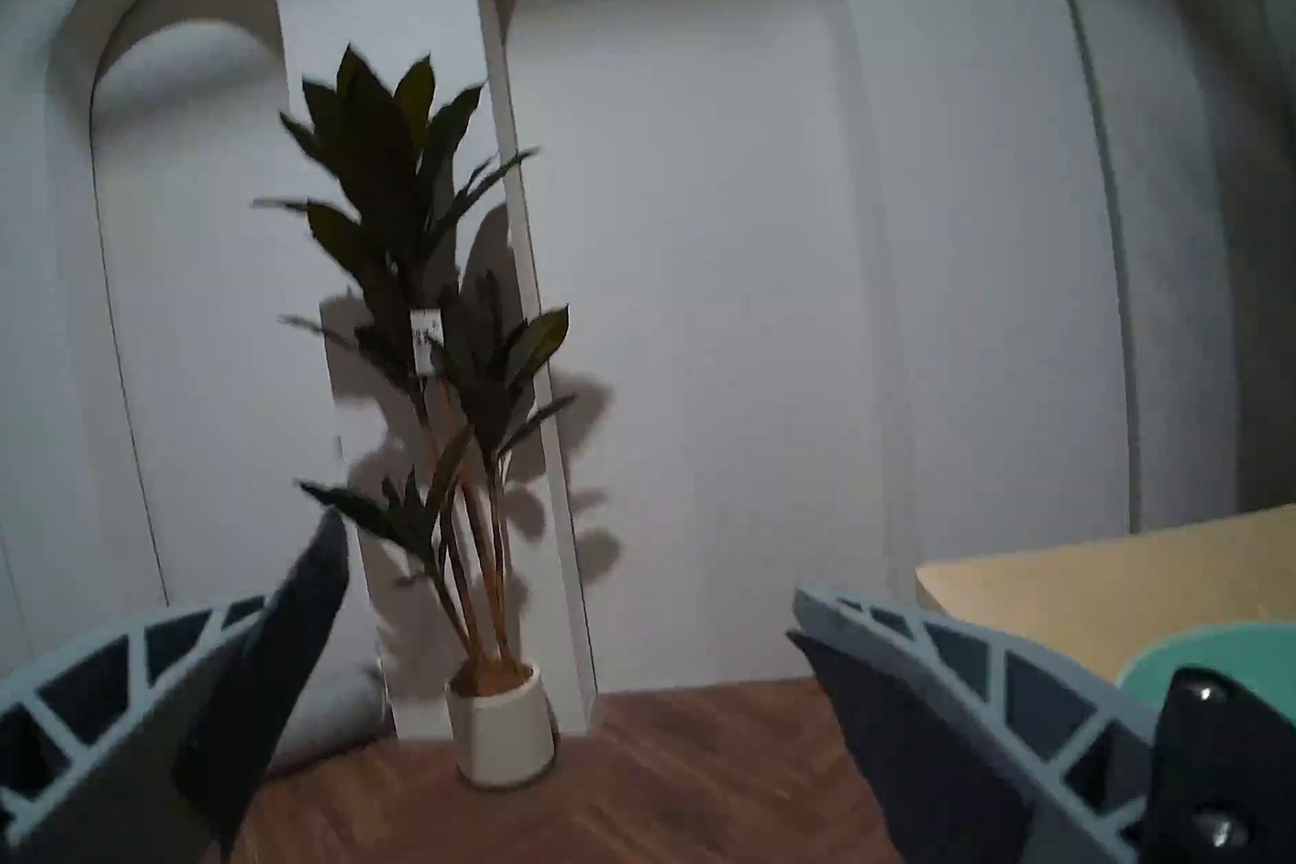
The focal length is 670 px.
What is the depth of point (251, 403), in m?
1.83
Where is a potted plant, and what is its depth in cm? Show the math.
Pixel: (435, 338)
Edges: (384, 85), (494, 786)
Apparent size = √((494 − 384)² + (786 − 85)²) = 710 px
Actual size ≈ 143.1 cm
Distance from the camera = focal length × actual size / apparent size = 670 × 143.1 / 710 = 135.0 cm
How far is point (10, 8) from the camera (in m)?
1.64
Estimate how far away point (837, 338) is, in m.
1.57
